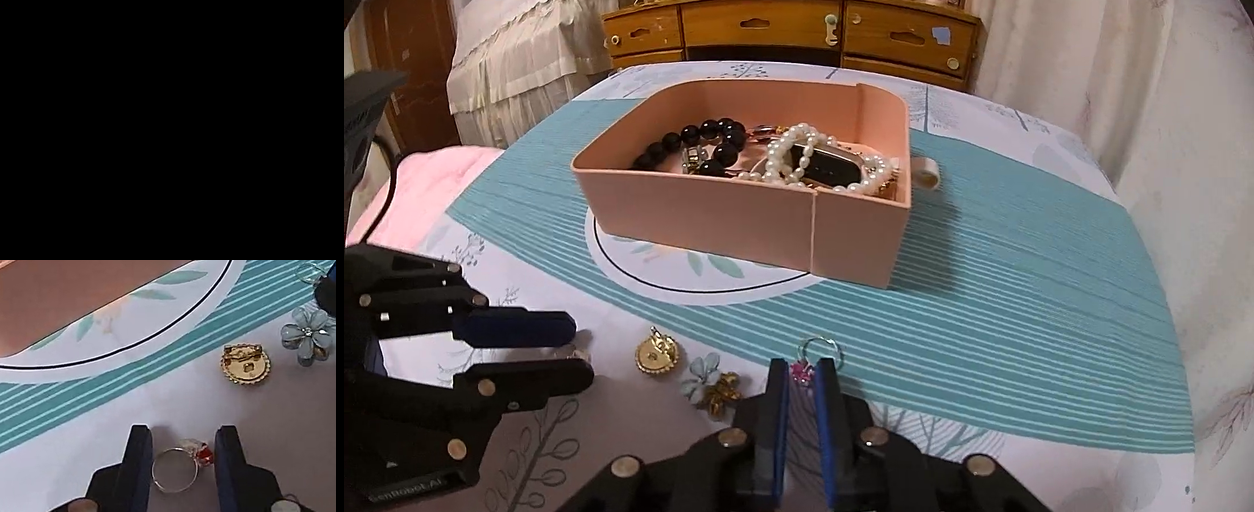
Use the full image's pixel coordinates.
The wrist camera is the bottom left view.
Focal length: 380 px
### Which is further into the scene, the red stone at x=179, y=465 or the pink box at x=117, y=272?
It would be the pink box.

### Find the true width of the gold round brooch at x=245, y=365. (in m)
Around 0.020m across.

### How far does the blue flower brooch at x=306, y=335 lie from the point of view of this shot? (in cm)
The blue flower brooch at x=306, y=335 sits about 14.3cm away.

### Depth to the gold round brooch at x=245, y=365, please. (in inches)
5.6in or so.

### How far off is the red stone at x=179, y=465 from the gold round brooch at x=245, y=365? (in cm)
Estimated: 4.5cm.

